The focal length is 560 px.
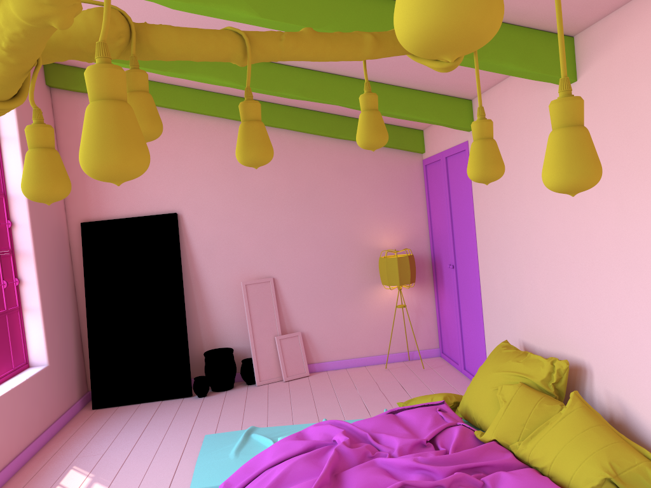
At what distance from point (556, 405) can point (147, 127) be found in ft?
10.7

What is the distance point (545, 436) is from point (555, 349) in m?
1.03

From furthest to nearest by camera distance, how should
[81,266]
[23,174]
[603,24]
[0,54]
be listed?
[81,266], [603,24], [23,174], [0,54]

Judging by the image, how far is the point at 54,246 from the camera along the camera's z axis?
21.1 feet

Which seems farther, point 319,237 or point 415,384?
point 319,237

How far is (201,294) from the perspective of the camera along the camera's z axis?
7.07 meters

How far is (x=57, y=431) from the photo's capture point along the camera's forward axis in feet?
19.3

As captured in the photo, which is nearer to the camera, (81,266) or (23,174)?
(23,174)

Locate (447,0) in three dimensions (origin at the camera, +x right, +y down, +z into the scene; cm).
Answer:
(10, -21, 48)

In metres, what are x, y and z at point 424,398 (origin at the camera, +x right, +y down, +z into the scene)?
(0.88, 1.30, 4.96)

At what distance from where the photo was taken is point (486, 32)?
1.66 ft

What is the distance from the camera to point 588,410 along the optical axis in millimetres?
3385

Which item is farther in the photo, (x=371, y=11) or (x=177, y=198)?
(x=177, y=198)

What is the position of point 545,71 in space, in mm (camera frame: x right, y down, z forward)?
(1387, -1131, 3561)

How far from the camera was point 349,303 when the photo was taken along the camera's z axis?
7.25 meters

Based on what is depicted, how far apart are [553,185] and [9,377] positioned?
228 inches

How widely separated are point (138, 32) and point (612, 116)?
112 inches

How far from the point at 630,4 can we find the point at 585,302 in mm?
1825

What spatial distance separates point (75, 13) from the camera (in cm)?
96

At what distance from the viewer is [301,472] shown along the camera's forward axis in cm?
352

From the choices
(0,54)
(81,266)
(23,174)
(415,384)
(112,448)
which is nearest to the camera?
(0,54)

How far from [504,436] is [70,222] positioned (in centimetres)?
558

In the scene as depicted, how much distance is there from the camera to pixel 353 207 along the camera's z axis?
23.6 ft
